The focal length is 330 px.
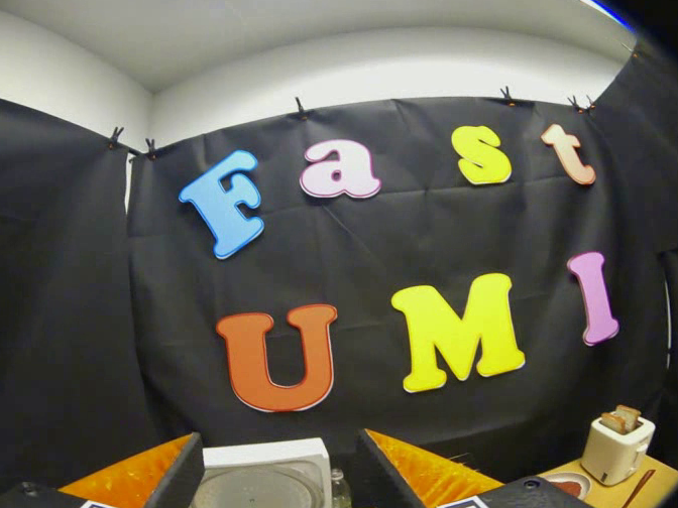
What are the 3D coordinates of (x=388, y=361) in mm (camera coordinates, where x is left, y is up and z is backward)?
(-125, -282, -715)

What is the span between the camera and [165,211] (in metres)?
0.871

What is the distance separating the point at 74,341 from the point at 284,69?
5.388ft

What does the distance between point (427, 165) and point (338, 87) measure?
754 mm

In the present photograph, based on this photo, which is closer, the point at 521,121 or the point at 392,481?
the point at 392,481

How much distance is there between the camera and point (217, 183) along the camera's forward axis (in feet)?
2.910

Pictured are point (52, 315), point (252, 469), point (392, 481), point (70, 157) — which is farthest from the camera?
point (70, 157)

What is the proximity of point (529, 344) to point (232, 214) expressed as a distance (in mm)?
893

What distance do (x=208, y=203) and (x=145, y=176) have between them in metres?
0.289

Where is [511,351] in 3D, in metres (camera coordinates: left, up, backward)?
(-0.445, -0.256, -0.696)

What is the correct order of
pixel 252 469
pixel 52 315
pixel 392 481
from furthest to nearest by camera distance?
pixel 52 315, pixel 252 469, pixel 392 481

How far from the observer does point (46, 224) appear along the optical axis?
536 millimetres

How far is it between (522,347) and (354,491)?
58.3 cm

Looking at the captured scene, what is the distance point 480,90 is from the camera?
1045 millimetres

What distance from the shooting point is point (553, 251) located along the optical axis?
757 millimetres

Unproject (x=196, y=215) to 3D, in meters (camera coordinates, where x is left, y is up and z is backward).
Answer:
(0.410, 0.138, -0.868)

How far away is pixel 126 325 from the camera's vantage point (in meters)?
0.692

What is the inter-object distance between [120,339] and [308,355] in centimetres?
49.2

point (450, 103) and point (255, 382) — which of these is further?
point (450, 103)

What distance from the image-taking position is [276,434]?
64.5cm

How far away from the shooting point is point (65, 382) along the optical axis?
462 millimetres

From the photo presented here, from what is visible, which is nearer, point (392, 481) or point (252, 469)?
point (392, 481)

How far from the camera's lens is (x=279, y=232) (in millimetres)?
849
